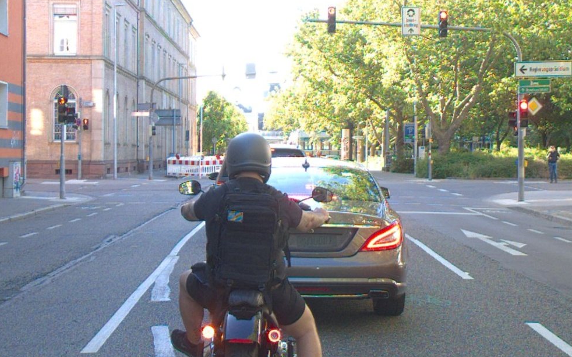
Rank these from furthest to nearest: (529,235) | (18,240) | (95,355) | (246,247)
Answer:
1. (529,235)
2. (18,240)
3. (95,355)
4. (246,247)

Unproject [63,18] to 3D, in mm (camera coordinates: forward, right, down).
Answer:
(48638, -11526, -7918)

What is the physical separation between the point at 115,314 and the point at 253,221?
4.56 metres

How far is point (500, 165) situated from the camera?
52.4m

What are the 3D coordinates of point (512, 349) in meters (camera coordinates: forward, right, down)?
(7.43, 1.79, 1.28)

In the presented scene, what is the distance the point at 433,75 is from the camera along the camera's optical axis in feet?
190

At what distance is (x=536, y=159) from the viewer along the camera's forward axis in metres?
52.6

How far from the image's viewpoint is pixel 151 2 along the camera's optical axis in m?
64.3

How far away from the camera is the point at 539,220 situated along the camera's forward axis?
73.5 feet

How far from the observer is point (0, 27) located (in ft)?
96.5

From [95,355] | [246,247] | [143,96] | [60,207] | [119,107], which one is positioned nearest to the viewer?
[246,247]

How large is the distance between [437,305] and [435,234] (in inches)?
330

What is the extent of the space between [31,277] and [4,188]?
1869 centimetres

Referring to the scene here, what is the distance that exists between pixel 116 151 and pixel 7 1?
19550 millimetres

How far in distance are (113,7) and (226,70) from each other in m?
6.89

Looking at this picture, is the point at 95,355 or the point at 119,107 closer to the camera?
the point at 95,355

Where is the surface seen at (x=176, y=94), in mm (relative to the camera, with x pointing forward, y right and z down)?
(78374, -9106, -6682)

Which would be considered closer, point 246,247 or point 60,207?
point 246,247

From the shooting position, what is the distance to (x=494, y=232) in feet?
61.0

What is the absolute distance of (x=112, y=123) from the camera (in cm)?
5104

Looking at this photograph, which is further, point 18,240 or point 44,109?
point 44,109

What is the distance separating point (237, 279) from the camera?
479 centimetres

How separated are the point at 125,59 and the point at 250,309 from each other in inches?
2086
